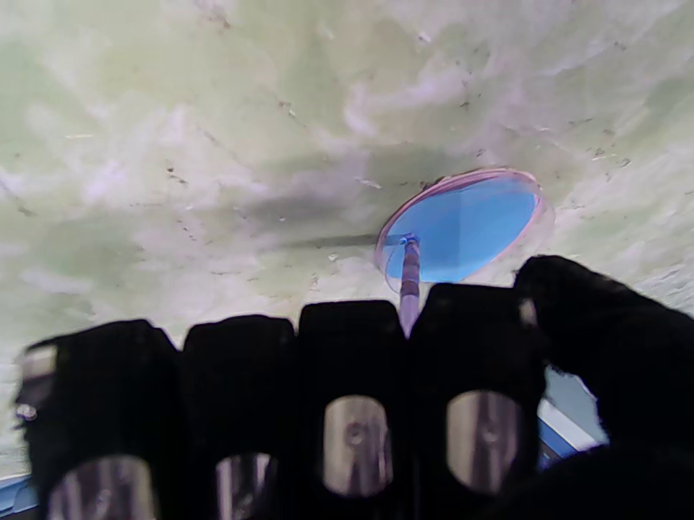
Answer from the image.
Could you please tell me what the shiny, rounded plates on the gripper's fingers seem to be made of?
They seem to be made of a silvery metal.

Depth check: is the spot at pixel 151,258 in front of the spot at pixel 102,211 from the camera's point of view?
Nope.

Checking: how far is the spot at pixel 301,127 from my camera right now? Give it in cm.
About 13 cm.

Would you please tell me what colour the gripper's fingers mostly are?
Mostly black

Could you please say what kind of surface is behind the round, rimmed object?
A mottled, pale green surface

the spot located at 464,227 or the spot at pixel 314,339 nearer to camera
Closer: the spot at pixel 314,339

